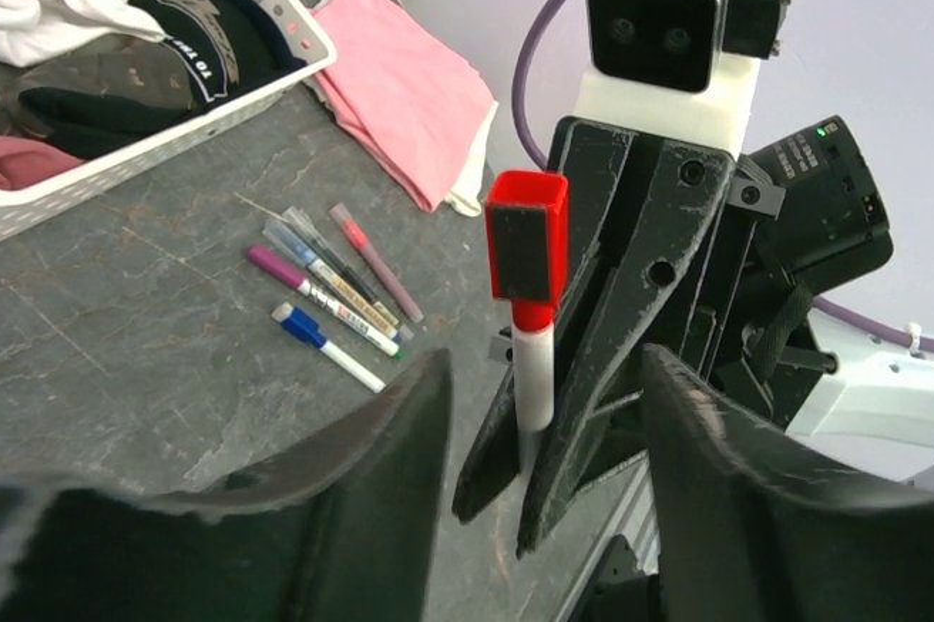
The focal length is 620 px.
Relative to the gripper, is the pen at (261,255) on the left?

Yes.

Along the gripper's pointing direction, how far is the fingertip plane from the pen at (261,255)?

0.205 metres forward.

